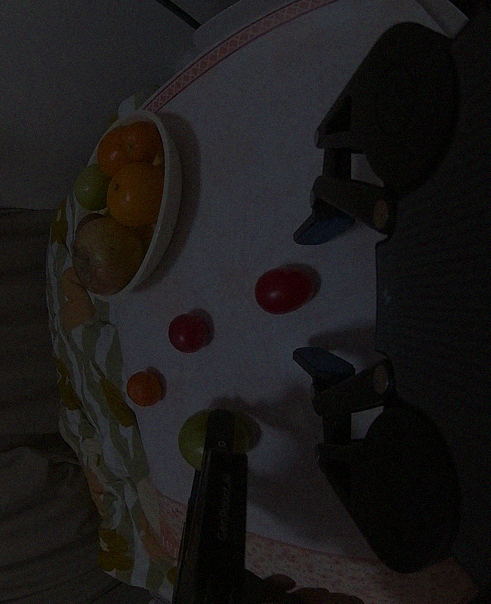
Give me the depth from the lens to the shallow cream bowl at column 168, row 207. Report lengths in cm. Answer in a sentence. Seen from the camera, the shallow cream bowl at column 168, row 207 lies at a depth of 20.3 centimeters.
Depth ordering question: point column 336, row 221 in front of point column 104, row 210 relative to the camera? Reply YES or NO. YES
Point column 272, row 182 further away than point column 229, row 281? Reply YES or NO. NO
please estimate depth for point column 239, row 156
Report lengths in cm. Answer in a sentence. In camera coordinates, point column 239, row 156 has a depth of 19.4 centimeters.
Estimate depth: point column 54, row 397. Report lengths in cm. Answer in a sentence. The z-distance from the camera to point column 54, row 397 is 113.8 centimeters.
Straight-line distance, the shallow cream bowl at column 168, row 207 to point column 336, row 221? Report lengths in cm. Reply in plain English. Straight-line distance, the shallow cream bowl at column 168, row 207 to point column 336, row 221: 13.8 centimeters.
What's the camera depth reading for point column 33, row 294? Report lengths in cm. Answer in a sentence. Looking through the camera, point column 33, row 294 is about 115.2 centimeters away.
